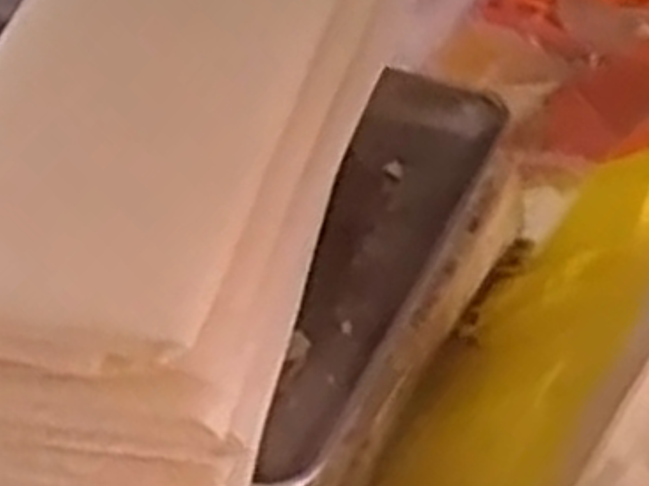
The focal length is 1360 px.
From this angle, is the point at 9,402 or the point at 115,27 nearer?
the point at 9,402

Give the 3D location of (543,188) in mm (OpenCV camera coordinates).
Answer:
(111, -28, 683)

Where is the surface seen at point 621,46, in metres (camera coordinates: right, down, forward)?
(0.176, -0.116, 0.794)

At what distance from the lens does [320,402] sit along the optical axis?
489 mm

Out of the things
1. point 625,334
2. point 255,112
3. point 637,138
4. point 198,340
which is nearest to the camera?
point 198,340

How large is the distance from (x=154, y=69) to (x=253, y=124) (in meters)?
0.043

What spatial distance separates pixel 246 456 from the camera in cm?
43.6

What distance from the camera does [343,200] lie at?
1.778 ft

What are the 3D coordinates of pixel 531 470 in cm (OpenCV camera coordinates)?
(8.2, 9.0, 53.9)

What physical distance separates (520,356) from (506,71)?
0.742 ft

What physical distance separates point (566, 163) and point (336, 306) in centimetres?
23.7

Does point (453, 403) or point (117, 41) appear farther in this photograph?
point (453, 403)

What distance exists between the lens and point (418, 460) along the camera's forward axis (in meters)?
0.548

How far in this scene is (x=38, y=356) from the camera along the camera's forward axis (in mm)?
421

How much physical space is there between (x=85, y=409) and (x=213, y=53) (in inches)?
5.22

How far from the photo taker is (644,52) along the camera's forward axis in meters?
0.789

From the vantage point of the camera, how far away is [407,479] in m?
0.543

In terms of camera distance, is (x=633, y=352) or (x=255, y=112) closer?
(x=255, y=112)

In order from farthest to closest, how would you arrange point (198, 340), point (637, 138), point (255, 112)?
point (637, 138) > point (255, 112) > point (198, 340)

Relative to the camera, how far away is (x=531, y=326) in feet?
1.997

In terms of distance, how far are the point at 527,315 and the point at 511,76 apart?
19.2 cm

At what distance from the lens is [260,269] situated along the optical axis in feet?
1.454

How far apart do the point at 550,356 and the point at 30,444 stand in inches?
9.52
